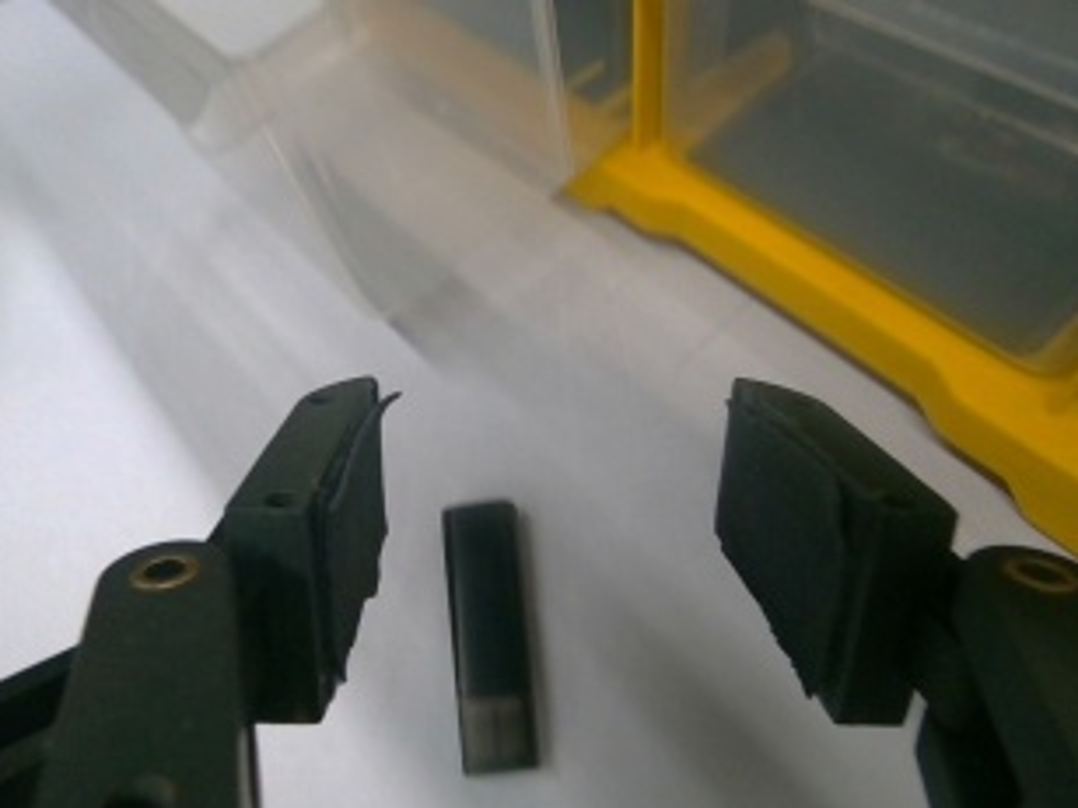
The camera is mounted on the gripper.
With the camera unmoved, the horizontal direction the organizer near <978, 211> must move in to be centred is left.
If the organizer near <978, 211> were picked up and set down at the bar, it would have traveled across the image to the left.
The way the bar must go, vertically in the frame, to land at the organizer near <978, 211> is up.
